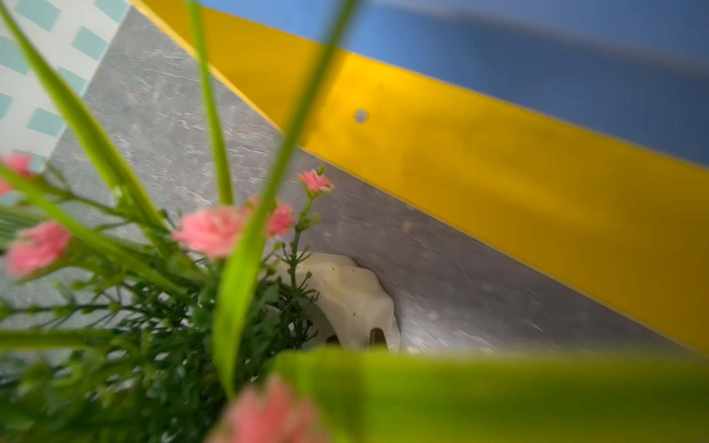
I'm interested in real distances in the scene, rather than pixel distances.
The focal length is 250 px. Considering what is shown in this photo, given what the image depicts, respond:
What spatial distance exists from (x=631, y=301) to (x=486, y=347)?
0.071 meters

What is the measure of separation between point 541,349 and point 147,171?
34.2cm

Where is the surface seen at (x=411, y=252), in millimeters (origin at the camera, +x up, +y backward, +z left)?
(-19, -163, -37)

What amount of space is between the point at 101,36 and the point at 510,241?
0.501 m

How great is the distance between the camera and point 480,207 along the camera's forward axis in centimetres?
14.8

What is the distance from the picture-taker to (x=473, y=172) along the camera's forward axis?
0.151 meters

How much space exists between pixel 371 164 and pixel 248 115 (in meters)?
0.125

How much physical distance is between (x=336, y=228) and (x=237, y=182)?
99 millimetres

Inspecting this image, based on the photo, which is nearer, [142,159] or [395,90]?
[395,90]

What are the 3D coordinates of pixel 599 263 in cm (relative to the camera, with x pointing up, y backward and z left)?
(-2.0, -13.1, -12.6)

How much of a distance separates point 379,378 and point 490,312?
0.394 ft

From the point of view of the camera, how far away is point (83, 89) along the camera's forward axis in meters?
0.295

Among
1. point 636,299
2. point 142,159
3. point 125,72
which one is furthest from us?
point 125,72

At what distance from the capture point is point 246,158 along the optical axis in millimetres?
209

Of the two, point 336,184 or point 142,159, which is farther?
point 142,159

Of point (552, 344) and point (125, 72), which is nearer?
point (552, 344)

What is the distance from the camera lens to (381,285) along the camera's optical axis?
0.165m

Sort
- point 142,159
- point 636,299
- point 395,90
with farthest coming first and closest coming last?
point 142,159 > point 395,90 > point 636,299

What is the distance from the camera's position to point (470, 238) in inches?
6.09

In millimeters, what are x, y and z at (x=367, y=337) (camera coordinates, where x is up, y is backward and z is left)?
(-55, -128, -7)

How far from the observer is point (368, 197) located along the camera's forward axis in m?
0.176

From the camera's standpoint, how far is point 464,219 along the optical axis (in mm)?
150

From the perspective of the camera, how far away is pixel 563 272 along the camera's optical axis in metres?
0.135
